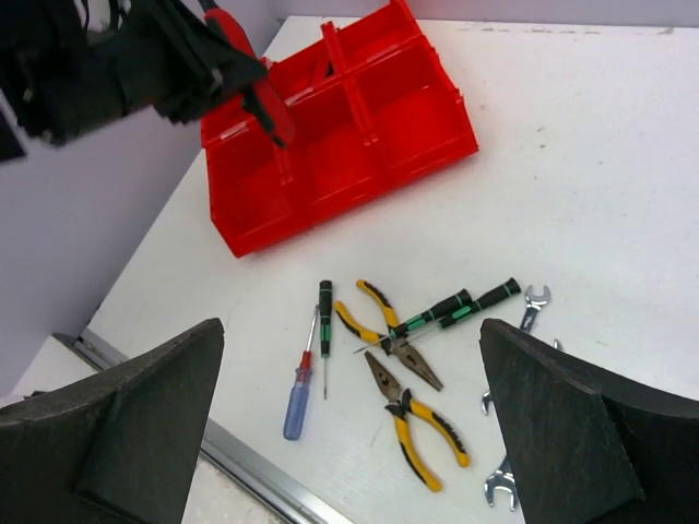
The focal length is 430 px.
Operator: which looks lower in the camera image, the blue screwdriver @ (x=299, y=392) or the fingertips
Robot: In the camera image, the blue screwdriver @ (x=299, y=392) appears lower than the fingertips.
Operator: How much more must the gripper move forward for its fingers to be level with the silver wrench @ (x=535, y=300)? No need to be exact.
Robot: Estimated 0.20 m.
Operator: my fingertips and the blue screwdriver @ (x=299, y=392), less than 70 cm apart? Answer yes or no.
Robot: yes
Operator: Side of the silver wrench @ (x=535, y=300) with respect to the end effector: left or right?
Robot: I'm going with right.
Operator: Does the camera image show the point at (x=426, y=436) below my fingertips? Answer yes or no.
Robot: Yes.
